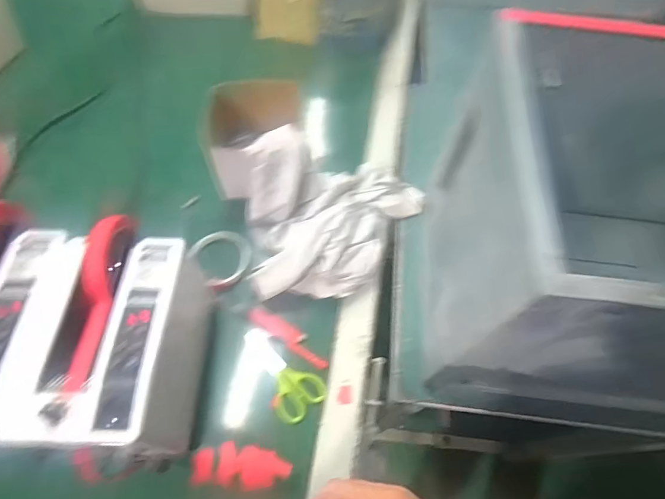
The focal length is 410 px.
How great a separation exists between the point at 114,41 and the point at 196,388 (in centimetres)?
70.9

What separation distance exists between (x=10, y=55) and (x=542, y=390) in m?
1.048

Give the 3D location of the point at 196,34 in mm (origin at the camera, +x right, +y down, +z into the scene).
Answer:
(-285, -451, 856)

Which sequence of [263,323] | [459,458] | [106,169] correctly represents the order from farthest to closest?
[459,458] > [106,169] > [263,323]

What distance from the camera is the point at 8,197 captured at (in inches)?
25.31

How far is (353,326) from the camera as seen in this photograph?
549 mm

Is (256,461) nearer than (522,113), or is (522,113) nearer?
(522,113)

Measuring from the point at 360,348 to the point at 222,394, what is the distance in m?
0.191

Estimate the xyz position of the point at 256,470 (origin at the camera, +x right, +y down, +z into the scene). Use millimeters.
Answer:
(-90, 262, 485)

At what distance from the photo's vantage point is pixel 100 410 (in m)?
0.376

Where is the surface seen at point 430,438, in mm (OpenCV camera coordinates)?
(254, 488, 1057)

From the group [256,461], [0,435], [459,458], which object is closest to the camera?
[0,435]

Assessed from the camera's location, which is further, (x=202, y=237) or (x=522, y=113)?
(x=202, y=237)

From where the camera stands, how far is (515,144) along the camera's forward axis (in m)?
0.322

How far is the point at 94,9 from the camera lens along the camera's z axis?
1.325 meters

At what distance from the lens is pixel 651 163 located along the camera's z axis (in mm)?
605

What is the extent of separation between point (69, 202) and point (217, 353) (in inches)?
15.43

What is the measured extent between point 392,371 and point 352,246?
17.6 cm

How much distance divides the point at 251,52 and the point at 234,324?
656 millimetres

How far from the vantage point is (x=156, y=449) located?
0.431 m

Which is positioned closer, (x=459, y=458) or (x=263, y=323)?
(x=263, y=323)

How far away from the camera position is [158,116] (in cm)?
81.8

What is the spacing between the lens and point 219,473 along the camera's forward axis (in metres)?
0.487
